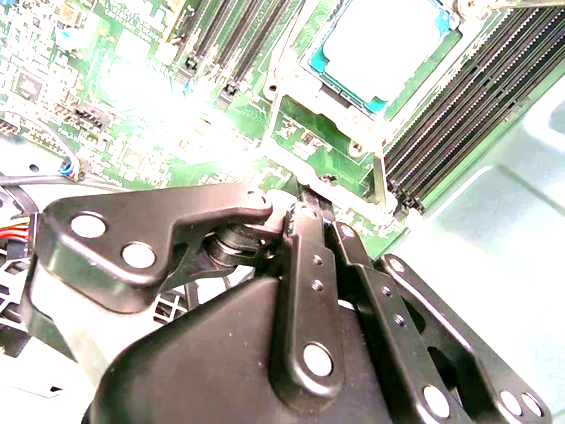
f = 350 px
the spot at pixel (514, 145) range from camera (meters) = 0.185
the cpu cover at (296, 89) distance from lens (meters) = 0.172
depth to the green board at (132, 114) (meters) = 0.181
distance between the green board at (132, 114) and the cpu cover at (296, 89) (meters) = 0.086
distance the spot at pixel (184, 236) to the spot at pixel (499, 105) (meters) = 0.180
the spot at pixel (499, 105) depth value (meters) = 0.184
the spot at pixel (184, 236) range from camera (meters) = 0.090
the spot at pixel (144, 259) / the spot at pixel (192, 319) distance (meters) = 0.015
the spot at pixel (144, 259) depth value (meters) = 0.069
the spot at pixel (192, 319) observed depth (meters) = 0.067
